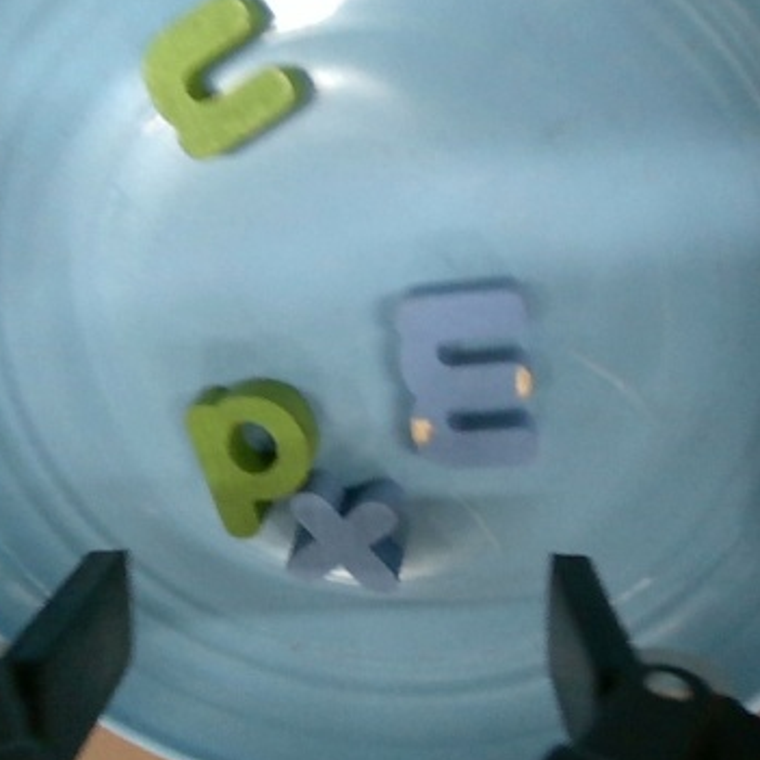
[request] sideways move needed to align with the blue plate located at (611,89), in inches? Answer in a sentence.
[reply] The sideways correction needed to align the end effector with the blue plate is 1.9 in to the right.
[request] You're looking through the wrist camera. How would you move to aim straight at the small green letter located at (250,431), in inches? Answer in a sentence.
[reply] The horizontal and vertical correction to target the small green letter located at (250,431) is 0.7 in to the left and 1.3 in up.
[request] I need the approach-axis distance from the fingertips to the small green letter located at (250,431). Give it in inches. Answer in a sentence.
[reply] In the pointing direction, the distance still to close between the jaws and the small green letter located at (250,431) is 0.5 in.
[request] Give the depth of the blue plate relative to the camera. Give it in inches. Answer in a sentence.
[reply] The estimated depth of the blue plate from the camera is 5.7 in.
